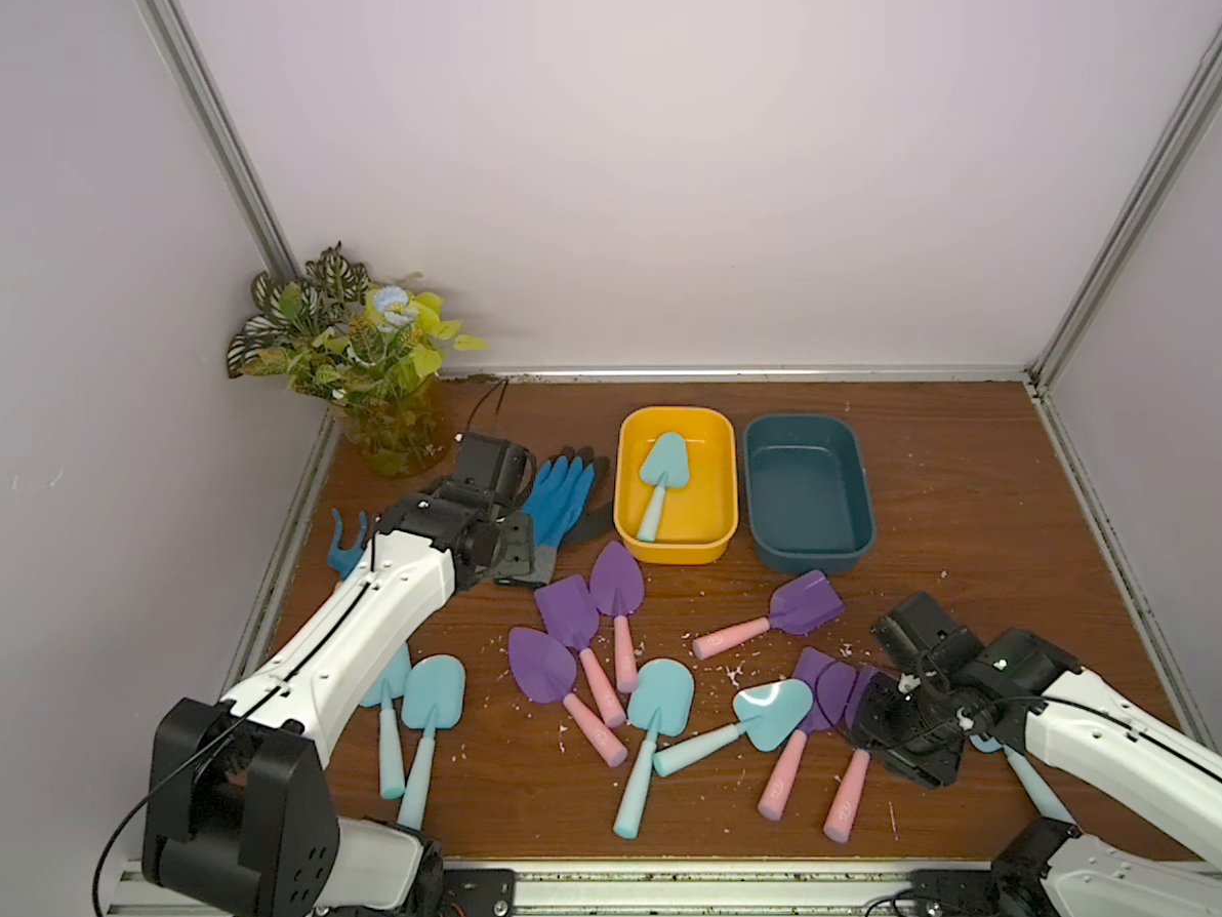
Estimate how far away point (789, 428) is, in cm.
107.7
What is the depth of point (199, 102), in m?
0.879
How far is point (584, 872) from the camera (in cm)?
78.6
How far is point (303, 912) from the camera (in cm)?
44.9
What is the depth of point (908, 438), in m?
1.148
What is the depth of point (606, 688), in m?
0.873
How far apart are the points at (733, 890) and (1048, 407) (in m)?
0.915
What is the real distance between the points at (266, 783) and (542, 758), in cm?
48.9
